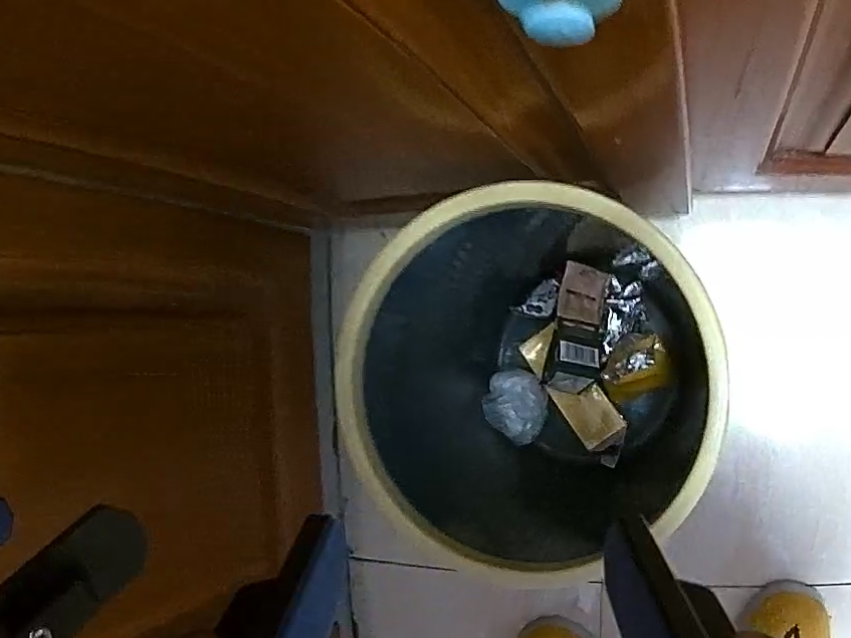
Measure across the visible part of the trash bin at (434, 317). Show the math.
True size: about 23.8 cm
Opposite edges: (530, 182), (530, 585)
Size in pixels = 585 - 182 = 403 px
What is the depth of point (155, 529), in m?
0.406
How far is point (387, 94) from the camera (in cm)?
25.5
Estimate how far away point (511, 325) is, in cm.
57.5
